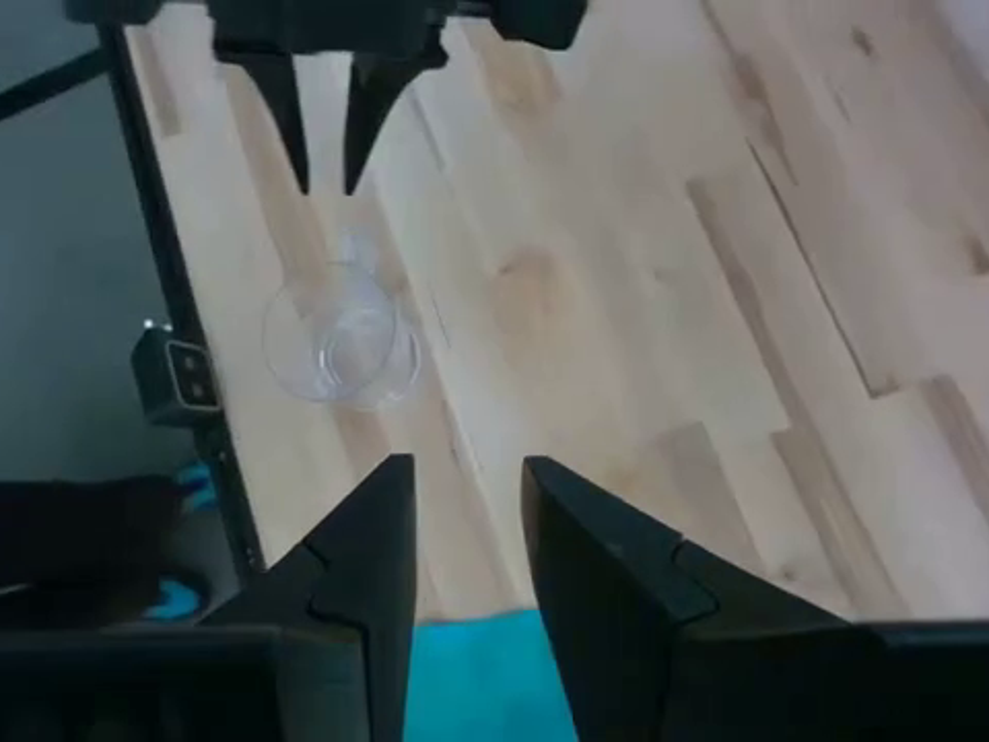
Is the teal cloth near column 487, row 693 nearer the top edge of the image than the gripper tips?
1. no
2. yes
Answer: 1. no
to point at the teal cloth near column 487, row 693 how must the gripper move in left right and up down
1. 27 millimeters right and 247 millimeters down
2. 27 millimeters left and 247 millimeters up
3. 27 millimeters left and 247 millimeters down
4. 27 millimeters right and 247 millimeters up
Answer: 1. 27 millimeters right and 247 millimeters down
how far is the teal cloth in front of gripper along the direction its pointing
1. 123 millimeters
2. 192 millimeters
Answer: 2. 192 millimeters
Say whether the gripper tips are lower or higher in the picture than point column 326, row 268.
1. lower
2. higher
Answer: 1. lower
